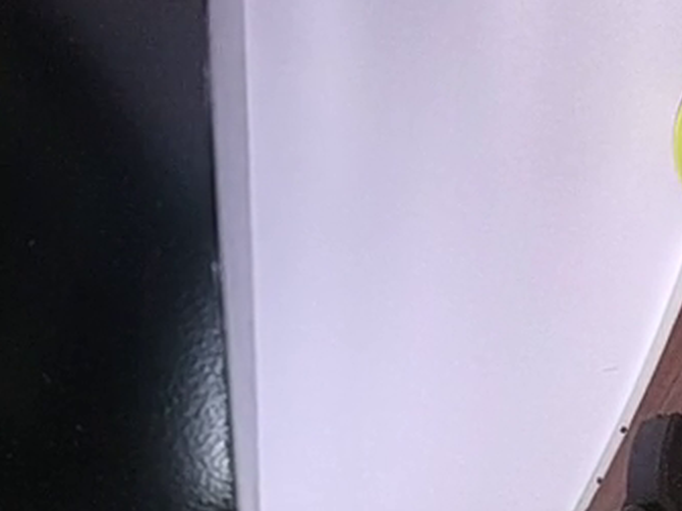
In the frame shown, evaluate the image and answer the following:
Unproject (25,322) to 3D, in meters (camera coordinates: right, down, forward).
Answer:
(-0.046, 0.010, 0.094)

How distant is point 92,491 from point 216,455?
21mm

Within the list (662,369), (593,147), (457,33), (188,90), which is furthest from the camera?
(662,369)

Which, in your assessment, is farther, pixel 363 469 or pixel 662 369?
pixel 363 469

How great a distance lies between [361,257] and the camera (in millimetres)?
620

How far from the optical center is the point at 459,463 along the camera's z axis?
2.647ft

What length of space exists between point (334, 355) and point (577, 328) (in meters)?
0.263

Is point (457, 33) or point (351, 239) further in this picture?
point (351, 239)

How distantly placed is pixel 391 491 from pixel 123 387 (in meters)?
0.779

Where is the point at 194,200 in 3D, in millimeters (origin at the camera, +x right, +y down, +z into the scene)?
(-19, -7, 91)

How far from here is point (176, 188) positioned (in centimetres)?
9.1

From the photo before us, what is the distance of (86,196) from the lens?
93 millimetres

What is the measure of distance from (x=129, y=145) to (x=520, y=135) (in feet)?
1.723

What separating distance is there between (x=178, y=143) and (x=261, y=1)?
0.427 m

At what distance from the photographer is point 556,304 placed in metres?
0.687

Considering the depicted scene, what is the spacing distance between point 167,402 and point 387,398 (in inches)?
25.64

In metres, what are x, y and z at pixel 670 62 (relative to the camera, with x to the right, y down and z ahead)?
(0.295, -0.173, 0.554)

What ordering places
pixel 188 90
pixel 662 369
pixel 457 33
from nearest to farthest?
pixel 188 90, pixel 457 33, pixel 662 369

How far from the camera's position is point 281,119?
1.763 feet

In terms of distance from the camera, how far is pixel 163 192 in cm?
9.1

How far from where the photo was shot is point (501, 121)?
1.858ft

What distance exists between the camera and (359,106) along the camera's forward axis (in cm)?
54.2

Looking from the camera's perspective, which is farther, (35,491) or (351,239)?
(351,239)
